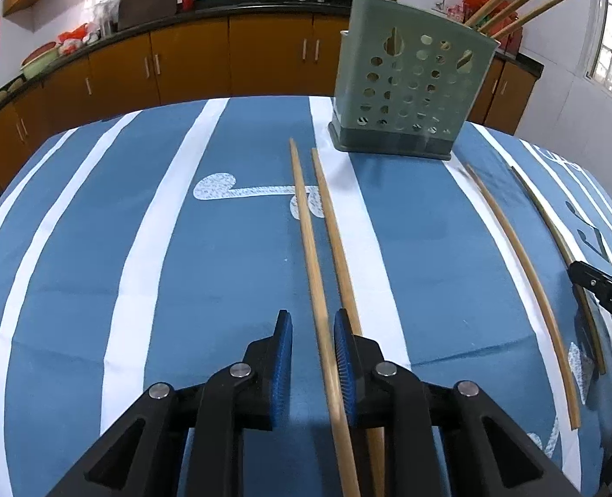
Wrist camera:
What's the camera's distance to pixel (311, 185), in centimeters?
About 20.2 cm.
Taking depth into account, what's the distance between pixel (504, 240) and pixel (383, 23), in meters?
About 0.197 m.
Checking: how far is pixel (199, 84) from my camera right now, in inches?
About 42.4 in.
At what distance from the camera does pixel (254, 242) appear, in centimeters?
About 16.4 cm.
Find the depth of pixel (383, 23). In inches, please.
About 5.5 in.
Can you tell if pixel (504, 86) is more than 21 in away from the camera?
Yes.
